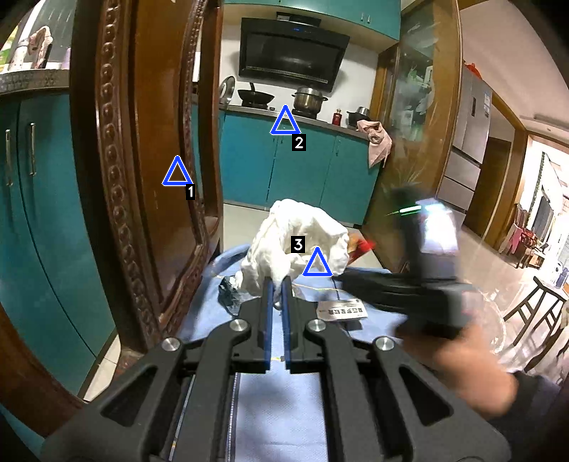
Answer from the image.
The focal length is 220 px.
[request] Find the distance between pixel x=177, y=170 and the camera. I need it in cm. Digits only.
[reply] 21
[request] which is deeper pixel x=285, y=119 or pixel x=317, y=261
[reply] pixel x=285, y=119
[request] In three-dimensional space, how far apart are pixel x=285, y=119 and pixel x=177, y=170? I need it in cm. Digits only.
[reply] 143
